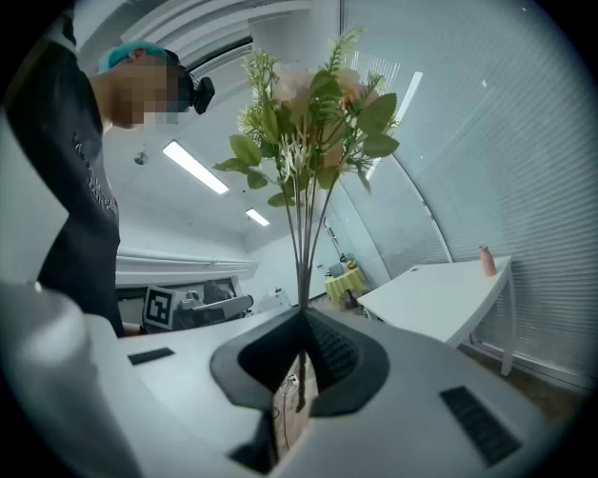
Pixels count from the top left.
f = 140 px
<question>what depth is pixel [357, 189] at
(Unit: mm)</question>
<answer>1550 millimeters.</answer>
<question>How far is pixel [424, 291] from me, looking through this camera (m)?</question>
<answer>0.558 meters.</answer>
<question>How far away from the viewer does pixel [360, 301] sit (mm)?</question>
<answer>918 millimeters.</answer>
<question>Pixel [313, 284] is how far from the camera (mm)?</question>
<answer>4292 millimeters.</answer>
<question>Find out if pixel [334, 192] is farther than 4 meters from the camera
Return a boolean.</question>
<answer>False</answer>
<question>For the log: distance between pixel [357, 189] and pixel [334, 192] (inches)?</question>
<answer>33.4 inches.</answer>
